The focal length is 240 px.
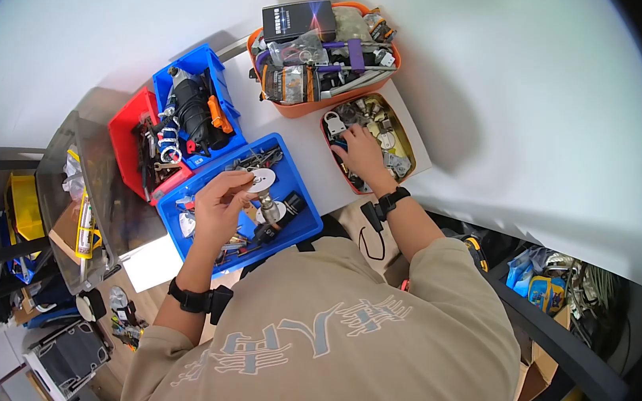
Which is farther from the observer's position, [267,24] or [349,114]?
[349,114]

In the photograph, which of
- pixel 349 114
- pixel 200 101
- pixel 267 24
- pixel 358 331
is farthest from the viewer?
pixel 349 114

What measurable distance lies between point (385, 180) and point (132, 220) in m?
0.70

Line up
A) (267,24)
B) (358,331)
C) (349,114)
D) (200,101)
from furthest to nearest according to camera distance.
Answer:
(349,114) > (200,101) > (267,24) > (358,331)

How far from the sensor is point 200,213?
0.33 metres

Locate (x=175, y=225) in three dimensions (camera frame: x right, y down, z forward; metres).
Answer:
(-0.451, 0.075, 0.657)

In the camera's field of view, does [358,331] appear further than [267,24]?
No

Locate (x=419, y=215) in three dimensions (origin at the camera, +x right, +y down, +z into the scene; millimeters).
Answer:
(194, 27, 449)

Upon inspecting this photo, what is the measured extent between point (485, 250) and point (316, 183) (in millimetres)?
1005

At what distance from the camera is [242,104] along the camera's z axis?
0.68 m

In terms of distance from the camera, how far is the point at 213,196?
1.061 feet

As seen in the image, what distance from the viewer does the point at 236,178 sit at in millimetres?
348

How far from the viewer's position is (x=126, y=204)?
55.8 centimetres

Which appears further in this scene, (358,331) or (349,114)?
(349,114)

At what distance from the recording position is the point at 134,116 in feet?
1.96

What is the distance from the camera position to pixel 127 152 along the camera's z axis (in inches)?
23.68

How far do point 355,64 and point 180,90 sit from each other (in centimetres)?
45.8

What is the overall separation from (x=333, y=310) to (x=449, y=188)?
2.112ft

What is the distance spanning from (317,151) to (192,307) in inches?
20.47

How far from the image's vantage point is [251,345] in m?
0.23

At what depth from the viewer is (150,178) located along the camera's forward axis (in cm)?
63.6

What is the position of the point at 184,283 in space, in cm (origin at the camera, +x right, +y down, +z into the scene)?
(-21.5, 13.1, 32.6)

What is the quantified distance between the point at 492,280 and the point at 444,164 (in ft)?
1.34
